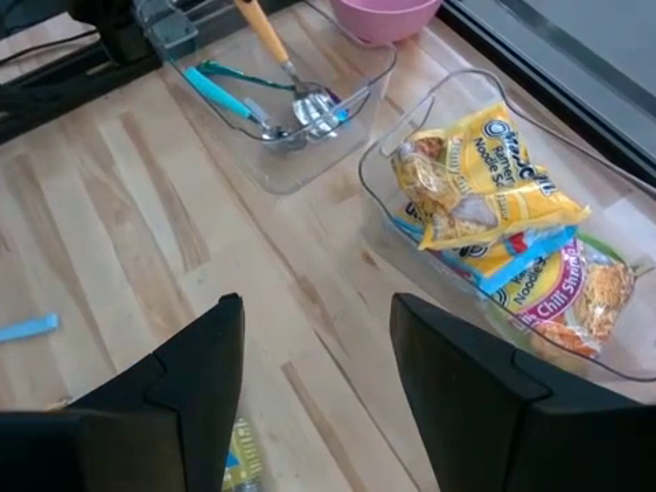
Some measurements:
estimated depth of the point at 418,178 (mm):
376
the point at 498,187 observed depth (mm):
359
the point at 388,416 distance to camera (mm):
380
3D distance between the point at 159,361 and the point at 388,416 (mm):
343
farther of the point at 429,347 and the point at 327,269:
point at 327,269
